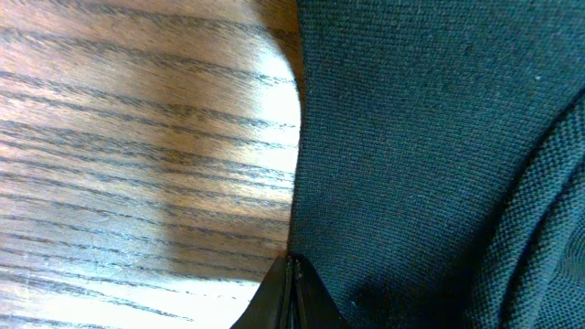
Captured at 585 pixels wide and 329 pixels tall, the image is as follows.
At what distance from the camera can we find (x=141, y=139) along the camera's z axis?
0.260ft

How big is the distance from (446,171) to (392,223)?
0.023 meters

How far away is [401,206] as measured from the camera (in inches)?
3.69

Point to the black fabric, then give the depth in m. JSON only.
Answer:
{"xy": [412, 137], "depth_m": 0.089}

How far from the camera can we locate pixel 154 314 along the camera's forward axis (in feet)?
0.305

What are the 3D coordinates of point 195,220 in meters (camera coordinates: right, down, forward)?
(-0.029, 0.016, 0.088)

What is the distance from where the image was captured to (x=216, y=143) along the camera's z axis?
3.28 inches

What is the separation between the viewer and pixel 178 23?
0.074 meters

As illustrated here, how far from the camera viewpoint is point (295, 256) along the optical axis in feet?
0.300

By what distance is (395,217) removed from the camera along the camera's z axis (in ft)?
0.309

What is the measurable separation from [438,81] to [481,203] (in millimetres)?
41

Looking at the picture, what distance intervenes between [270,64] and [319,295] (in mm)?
60

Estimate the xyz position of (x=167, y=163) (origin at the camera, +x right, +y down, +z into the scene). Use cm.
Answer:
(-3.5, -0.1, 8.2)

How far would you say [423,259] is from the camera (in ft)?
0.321
